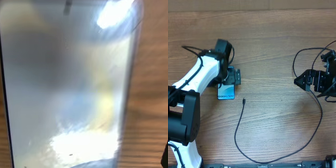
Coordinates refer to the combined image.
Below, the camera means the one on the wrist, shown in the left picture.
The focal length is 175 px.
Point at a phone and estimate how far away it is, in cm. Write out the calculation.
Location: (68, 95)
Opposite edges: (3, 94), (127, 94)
Apparent span = 127 - 3 = 124 px
Real span ≈ 7.9 cm
Distance from the camera = focal length × real span / apparent span = 175 × 7.9 / 124 = 11.1 cm
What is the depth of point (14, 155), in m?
0.123
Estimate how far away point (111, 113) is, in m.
0.113
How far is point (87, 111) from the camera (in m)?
0.110
